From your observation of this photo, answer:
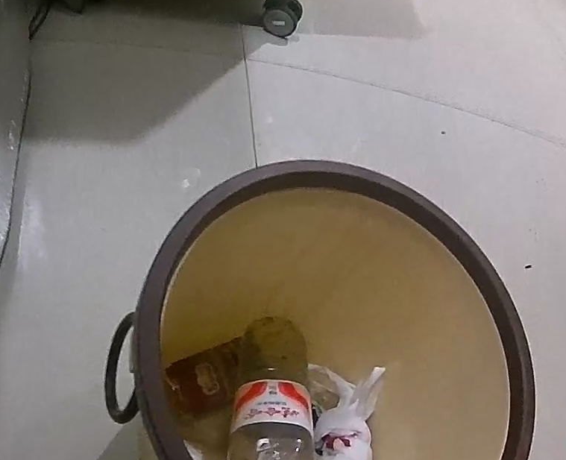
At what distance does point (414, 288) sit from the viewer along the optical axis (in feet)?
1.31

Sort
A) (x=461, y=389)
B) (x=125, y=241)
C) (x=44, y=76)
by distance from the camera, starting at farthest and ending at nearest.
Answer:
(x=44, y=76) → (x=125, y=241) → (x=461, y=389)

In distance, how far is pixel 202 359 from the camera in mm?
501

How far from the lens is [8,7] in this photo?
0.46m

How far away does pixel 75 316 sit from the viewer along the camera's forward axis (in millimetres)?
512

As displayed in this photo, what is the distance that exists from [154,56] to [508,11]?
3.123 feet

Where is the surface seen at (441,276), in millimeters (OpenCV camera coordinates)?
(111, 28, 378)

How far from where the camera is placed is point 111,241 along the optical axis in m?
0.57

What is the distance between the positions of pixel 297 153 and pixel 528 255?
375 millimetres

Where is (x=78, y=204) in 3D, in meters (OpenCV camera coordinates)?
(-0.217, -0.032, 0.575)

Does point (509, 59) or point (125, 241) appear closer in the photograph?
point (125, 241)

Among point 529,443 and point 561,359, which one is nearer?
point 529,443

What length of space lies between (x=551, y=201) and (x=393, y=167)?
32.5cm

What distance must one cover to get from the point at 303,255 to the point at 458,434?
172 millimetres

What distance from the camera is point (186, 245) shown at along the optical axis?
293 millimetres

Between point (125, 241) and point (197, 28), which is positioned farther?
point (197, 28)

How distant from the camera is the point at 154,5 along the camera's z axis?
2.595ft

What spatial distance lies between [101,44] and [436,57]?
1.918ft

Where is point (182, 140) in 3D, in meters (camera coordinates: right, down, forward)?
(-0.118, -0.110, 0.666)

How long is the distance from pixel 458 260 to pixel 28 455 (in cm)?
39.4

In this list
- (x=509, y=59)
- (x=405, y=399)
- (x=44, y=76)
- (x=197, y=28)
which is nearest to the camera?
(x=405, y=399)

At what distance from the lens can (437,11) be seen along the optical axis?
3.543 feet

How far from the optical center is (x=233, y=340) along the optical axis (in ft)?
1.67
